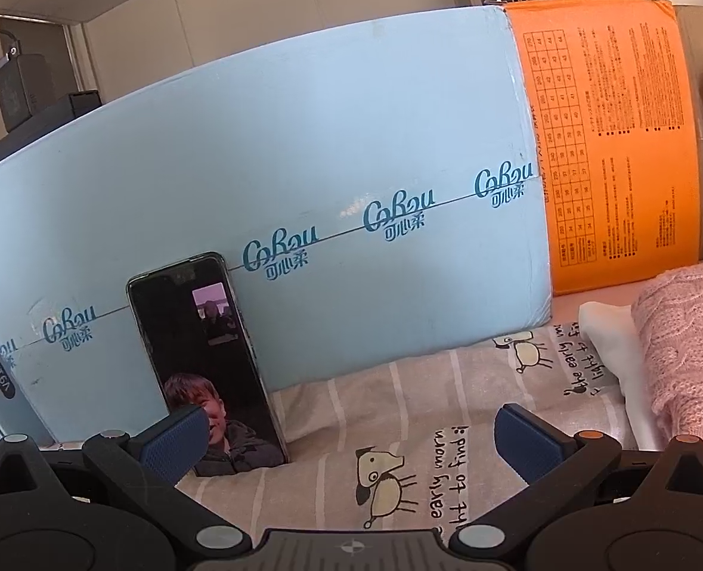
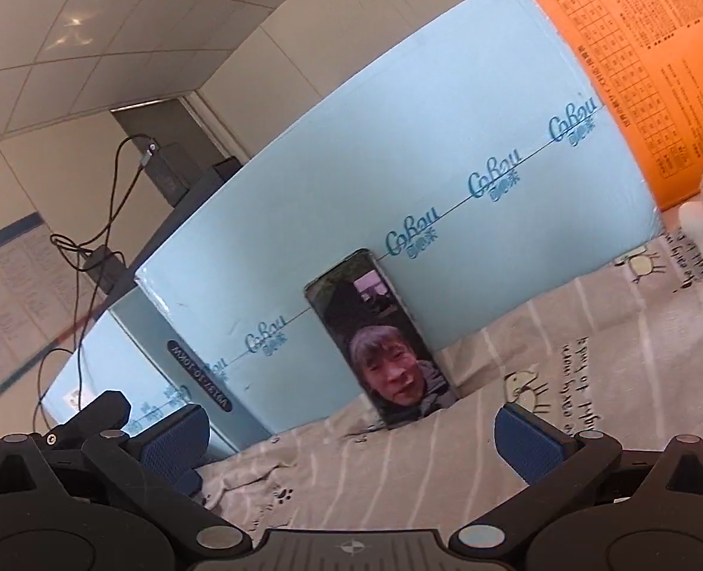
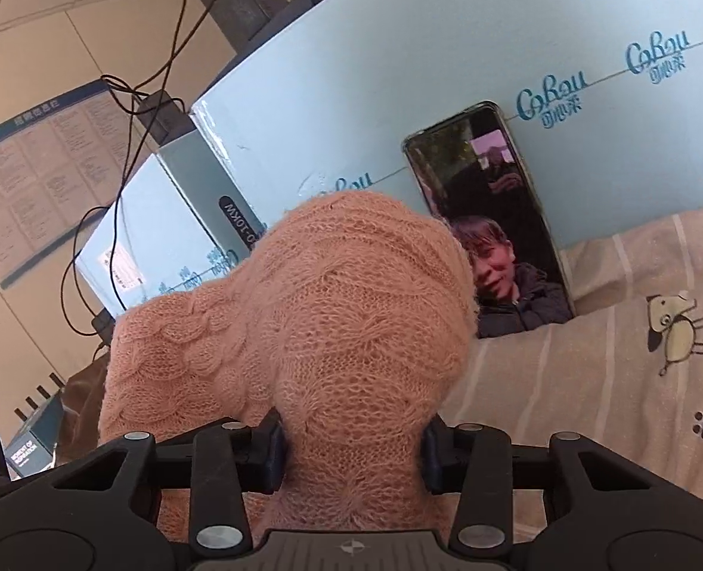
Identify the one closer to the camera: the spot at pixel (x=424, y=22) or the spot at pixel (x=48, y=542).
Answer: The spot at pixel (x=48, y=542)
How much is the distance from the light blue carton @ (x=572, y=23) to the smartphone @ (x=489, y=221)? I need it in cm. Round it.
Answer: Approx. 15 cm
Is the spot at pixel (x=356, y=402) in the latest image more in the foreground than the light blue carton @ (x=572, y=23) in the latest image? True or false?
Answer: True
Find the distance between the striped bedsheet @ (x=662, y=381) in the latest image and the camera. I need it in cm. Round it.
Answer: Approx. 18 cm
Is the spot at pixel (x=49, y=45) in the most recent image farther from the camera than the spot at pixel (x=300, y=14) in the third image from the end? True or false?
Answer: False
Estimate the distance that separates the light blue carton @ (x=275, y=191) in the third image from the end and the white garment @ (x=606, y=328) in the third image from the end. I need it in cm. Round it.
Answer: Approx. 26 cm
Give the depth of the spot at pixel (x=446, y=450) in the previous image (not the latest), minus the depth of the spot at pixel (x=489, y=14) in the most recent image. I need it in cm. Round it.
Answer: 7 cm
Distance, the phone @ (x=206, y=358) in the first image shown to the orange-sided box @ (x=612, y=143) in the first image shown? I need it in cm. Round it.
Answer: Approx. 40 cm
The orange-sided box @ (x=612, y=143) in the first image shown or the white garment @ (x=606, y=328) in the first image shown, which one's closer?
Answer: The white garment
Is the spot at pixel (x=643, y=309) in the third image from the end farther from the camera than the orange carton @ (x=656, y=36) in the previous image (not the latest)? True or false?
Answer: False
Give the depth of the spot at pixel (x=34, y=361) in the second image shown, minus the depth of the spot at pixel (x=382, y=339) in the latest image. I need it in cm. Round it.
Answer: 181 cm
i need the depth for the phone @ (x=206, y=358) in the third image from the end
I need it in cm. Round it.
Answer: Approx. 29 cm
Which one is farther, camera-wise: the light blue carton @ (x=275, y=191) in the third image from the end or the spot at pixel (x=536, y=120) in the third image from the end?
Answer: The spot at pixel (x=536, y=120) in the third image from the end
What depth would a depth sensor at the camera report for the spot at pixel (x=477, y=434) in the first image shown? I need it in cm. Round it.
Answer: Approx. 26 cm
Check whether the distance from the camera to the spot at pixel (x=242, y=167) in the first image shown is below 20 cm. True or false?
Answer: False
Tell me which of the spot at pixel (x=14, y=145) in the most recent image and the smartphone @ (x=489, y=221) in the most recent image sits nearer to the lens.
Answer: The smartphone @ (x=489, y=221) in the most recent image
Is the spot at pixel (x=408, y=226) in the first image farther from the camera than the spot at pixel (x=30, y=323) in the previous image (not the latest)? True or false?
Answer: False
